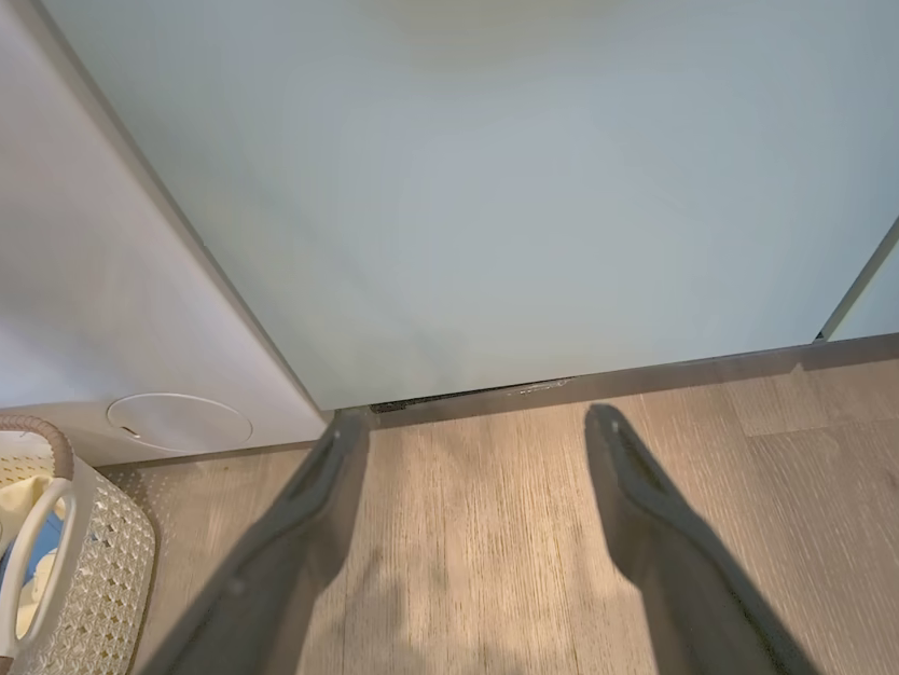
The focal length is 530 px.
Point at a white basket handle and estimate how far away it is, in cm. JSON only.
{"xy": [12, 642], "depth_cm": 29.4}
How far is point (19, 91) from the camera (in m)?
0.200
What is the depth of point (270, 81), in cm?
21.0
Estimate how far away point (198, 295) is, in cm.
30.8
